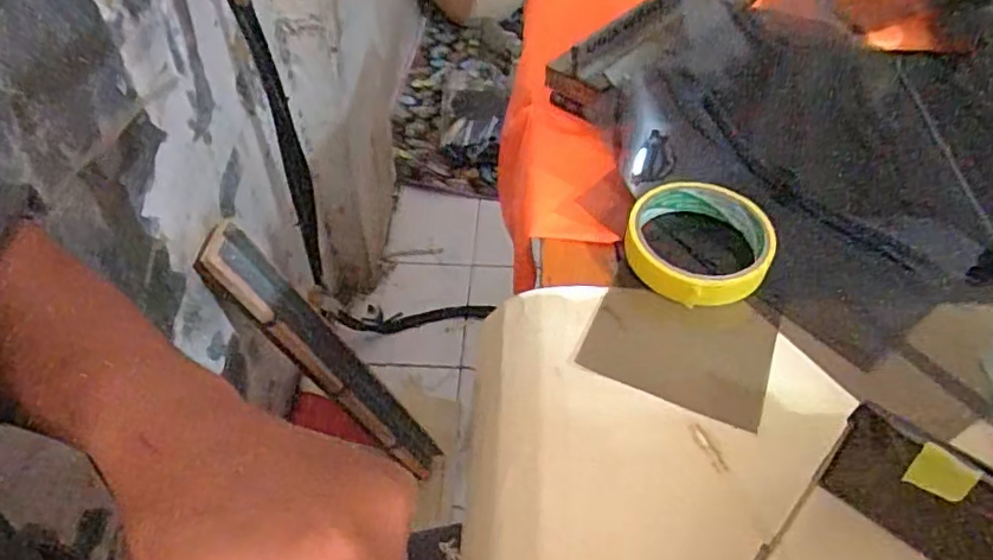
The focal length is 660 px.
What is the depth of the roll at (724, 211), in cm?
41.3
